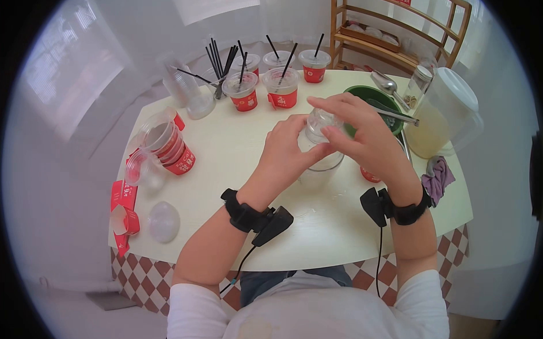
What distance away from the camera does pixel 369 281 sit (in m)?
0.81

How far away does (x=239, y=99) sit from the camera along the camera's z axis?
450mm

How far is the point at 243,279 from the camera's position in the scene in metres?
0.45

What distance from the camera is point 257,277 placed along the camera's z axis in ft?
1.43

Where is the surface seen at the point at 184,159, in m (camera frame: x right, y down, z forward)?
(-0.213, -0.025, 0.398)

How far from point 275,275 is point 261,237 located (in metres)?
0.28

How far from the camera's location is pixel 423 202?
174 millimetres

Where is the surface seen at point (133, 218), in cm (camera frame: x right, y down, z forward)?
(-38.3, 13.0, 36.5)

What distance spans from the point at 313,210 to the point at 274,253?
122 mm

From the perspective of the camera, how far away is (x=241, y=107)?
477 millimetres

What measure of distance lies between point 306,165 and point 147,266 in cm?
151.2

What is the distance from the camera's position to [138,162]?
1.294ft

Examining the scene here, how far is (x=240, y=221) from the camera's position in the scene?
22.0cm

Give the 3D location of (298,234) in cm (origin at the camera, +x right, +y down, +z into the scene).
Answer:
(5.6, 13.5, 35.0)

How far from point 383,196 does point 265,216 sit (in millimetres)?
179

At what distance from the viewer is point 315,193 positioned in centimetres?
36.6
